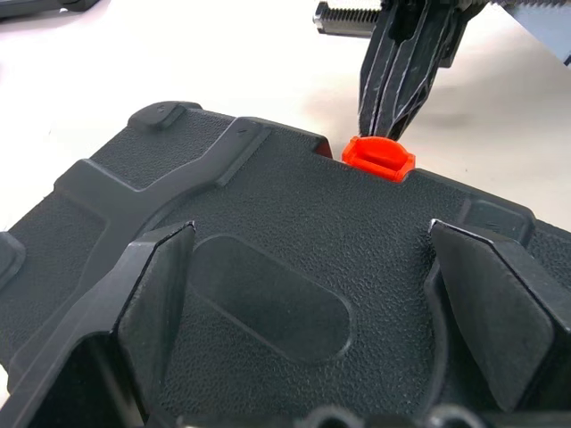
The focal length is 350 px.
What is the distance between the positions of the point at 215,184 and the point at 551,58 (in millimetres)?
225

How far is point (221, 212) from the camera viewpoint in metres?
0.130

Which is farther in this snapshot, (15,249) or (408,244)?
(15,249)

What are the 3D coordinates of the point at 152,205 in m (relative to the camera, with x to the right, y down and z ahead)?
(-0.053, -0.004, 0.138)

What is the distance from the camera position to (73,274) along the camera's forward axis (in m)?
0.121

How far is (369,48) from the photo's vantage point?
15.6cm

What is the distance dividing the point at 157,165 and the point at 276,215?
0.067 meters

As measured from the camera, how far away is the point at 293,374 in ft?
0.285

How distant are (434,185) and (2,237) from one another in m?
0.167

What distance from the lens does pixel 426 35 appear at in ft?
0.466

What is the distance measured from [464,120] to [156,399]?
20.5 centimetres

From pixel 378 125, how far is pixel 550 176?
9.4 cm

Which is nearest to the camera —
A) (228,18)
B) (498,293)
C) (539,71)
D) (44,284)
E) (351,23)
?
(498,293)

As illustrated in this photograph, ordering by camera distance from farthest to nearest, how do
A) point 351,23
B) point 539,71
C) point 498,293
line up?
point 539,71 > point 351,23 > point 498,293

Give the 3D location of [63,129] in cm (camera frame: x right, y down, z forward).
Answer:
(-17.6, -6.7, 27.6)

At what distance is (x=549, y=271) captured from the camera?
92 mm

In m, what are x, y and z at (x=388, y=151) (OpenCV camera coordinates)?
(0.038, -0.024, 0.131)

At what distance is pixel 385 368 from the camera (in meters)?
0.092

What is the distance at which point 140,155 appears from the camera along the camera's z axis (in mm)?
162

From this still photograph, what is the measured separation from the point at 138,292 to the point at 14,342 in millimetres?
80

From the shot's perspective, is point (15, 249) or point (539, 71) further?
point (539, 71)

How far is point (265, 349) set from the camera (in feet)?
0.318

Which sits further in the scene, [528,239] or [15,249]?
[15,249]
